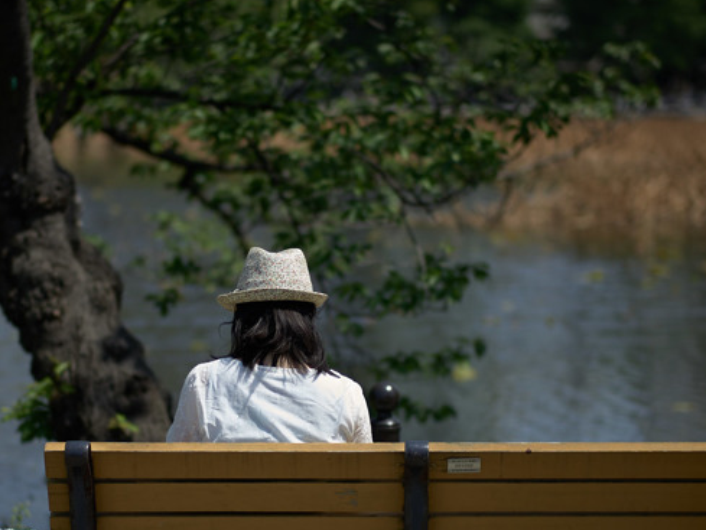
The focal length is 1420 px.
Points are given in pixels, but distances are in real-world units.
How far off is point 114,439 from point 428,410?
2.12 m

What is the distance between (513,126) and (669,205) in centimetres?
1902

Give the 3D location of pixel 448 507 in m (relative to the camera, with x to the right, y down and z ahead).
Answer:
(0.27, 0.68, 4.00)

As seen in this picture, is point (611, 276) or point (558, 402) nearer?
point (558, 402)

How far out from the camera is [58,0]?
8.52 m

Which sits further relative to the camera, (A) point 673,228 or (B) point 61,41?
(A) point 673,228

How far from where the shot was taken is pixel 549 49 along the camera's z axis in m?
8.87

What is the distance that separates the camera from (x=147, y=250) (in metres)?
19.0

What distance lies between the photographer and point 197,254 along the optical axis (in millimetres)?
10516

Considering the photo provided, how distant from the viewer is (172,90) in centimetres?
910

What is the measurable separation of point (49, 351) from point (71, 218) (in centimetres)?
83

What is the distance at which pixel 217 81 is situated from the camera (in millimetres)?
8886

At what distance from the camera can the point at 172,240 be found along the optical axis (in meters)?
9.76

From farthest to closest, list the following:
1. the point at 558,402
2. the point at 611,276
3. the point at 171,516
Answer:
1. the point at 611,276
2. the point at 558,402
3. the point at 171,516

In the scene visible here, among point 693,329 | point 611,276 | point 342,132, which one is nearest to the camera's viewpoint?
point 342,132

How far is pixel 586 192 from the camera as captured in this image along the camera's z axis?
89.6 ft

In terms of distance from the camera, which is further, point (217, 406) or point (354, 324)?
point (354, 324)

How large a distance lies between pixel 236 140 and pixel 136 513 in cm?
465

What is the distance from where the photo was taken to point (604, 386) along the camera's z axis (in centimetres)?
1266

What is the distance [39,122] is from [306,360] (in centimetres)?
413

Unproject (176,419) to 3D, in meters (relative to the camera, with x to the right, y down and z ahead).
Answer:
(-0.53, 0.47, 4.28)

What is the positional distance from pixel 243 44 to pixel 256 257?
4.54 m

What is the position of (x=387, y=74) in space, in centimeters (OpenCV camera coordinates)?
(24, -132, 1001)
